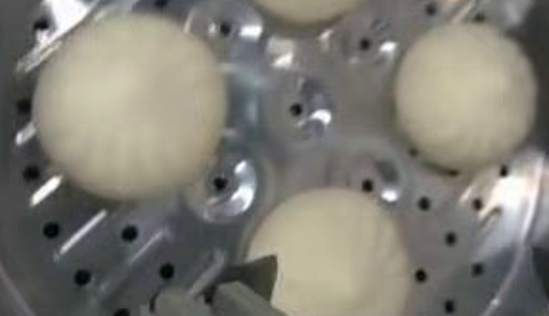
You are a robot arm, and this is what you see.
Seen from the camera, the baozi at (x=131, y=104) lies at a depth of 26 cm.
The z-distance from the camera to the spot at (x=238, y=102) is 31 cm.
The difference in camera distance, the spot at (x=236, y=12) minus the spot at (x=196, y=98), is 5 cm.
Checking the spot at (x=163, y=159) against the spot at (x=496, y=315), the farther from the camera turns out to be the spot at (x=496, y=315).
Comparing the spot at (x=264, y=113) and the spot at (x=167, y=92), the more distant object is the spot at (x=264, y=113).
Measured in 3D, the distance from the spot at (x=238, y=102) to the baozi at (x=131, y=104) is 7 cm.
